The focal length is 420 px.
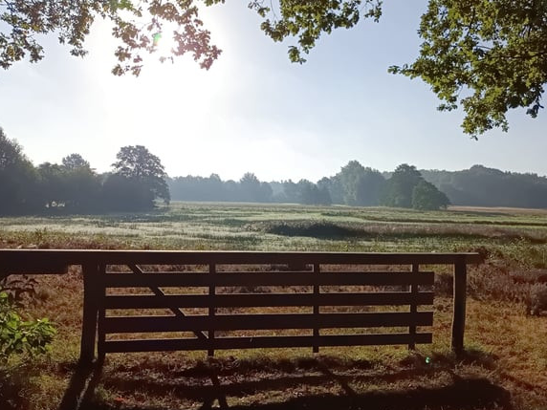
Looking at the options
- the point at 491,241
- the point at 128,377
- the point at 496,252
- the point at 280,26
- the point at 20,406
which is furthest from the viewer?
the point at 491,241

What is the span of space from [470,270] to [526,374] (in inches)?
418

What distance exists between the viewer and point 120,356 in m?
6.83

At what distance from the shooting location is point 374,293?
706 cm

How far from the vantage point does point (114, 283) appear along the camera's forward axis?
20.8ft

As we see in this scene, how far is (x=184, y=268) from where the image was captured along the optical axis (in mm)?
18180

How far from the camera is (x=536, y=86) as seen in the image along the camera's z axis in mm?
7783

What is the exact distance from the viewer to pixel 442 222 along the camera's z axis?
55.9 meters

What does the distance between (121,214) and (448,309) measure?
6740cm

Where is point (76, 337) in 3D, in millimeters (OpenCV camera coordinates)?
(-3757, 2542, 8247)

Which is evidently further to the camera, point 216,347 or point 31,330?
point 216,347

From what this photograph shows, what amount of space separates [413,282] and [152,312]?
23.2 ft

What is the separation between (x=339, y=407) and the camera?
17.1 feet

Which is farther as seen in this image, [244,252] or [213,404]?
[244,252]

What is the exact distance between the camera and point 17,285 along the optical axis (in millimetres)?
13160

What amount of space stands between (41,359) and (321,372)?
418cm

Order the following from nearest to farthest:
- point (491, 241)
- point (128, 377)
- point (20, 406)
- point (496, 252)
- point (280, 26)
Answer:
1. point (20, 406)
2. point (128, 377)
3. point (280, 26)
4. point (496, 252)
5. point (491, 241)

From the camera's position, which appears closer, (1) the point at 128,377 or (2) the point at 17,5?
(1) the point at 128,377

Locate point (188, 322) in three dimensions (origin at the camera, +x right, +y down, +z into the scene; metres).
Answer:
(-1.28, 1.80, 6.50)

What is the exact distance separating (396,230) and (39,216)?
51.0 meters

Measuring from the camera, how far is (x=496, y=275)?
15497 mm

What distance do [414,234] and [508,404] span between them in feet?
110

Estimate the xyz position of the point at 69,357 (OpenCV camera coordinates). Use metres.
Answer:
(-3.09, 2.33, 6.56)
